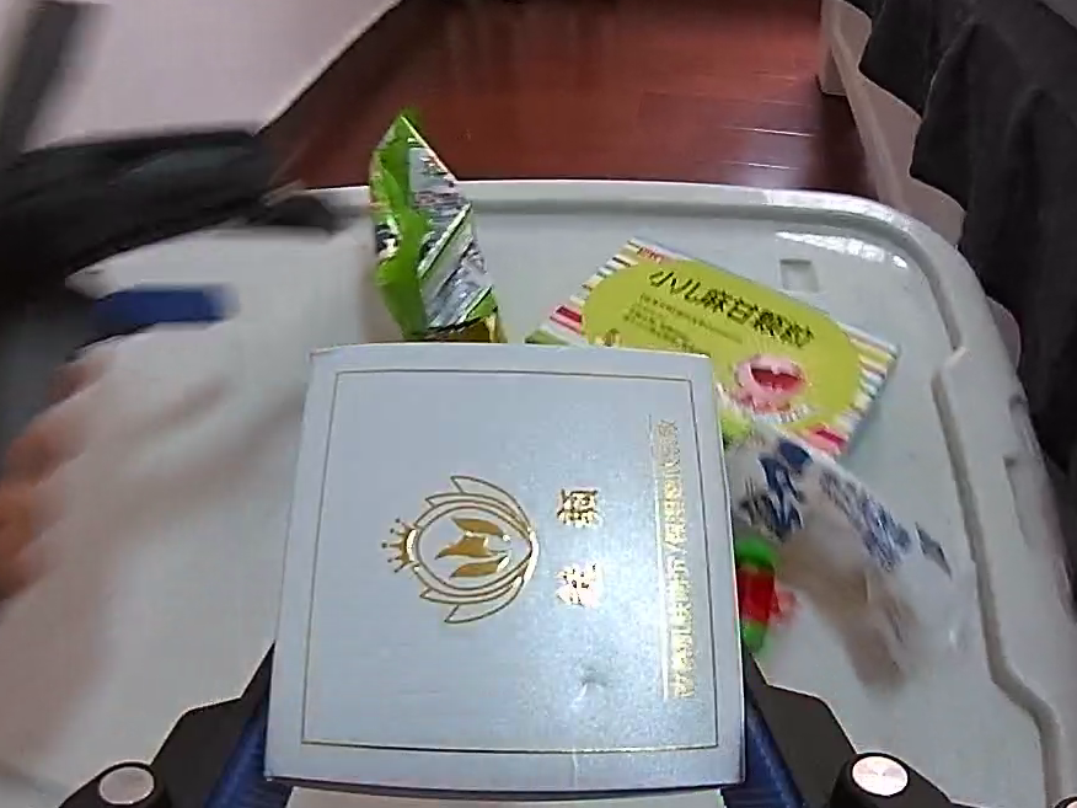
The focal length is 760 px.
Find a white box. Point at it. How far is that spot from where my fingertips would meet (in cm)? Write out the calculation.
Where the fingertips would meet: pixel (514, 655), depth ≈ 12.9 cm
White box: pixel (508, 592), depth ≈ 9.0 cm
Forward = object depth − fingertip depth = 9.0 − 12.9 = -3.9 cm
Right of the fingertips ≈ -0.1 cm
Down from the fingertips ≈ -1.9 cm
Total distance = √(forward² + right² + down²) = √((-3.9)² + (-0.1)² + (-1.9)²) = 4.3 cm
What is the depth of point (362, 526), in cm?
9.3
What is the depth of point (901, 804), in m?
0.066
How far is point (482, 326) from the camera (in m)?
0.325
